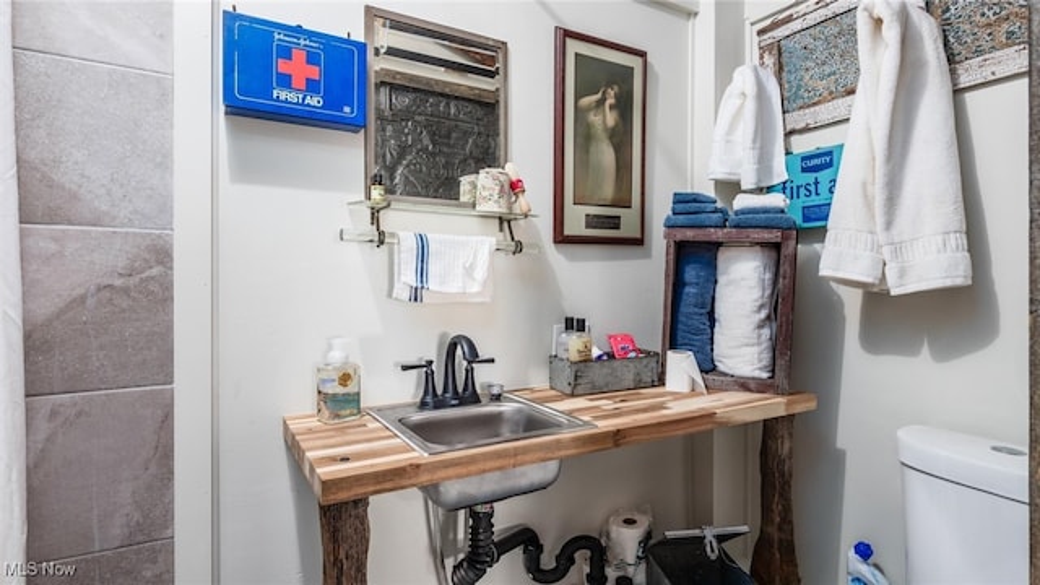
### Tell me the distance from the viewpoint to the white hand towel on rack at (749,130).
1.58m.

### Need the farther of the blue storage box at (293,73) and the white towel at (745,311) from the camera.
The white towel.

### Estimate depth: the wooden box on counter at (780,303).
1.42m.

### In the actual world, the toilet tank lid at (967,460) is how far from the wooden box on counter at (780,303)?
0.46m.

